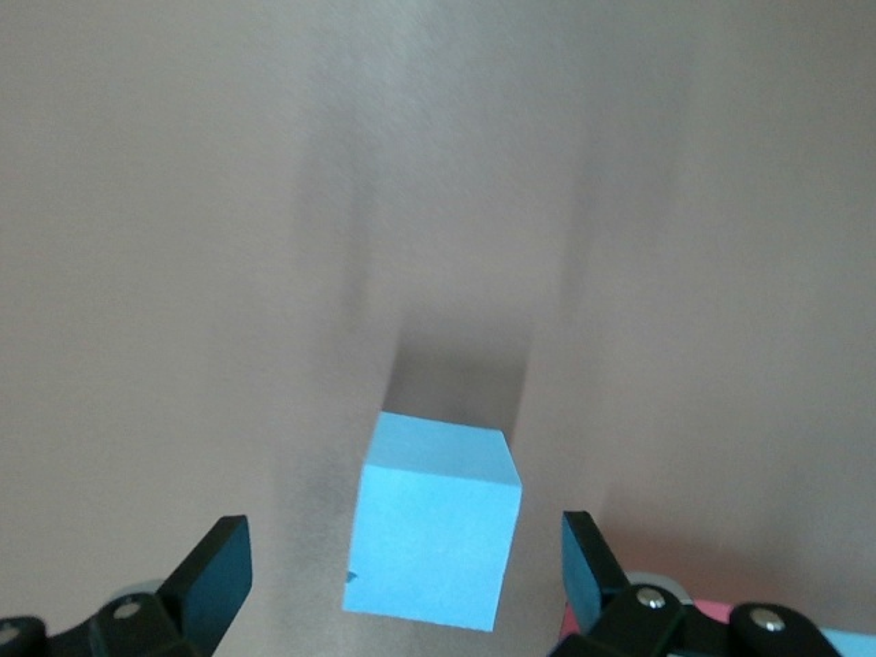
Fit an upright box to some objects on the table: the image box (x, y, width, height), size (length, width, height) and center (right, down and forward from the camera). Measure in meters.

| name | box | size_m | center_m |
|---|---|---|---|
| light blue cube | [344, 412, 177, 219] | [0.065, 0.059, 0.056] | [-0.003, 0.077, 0.227] |

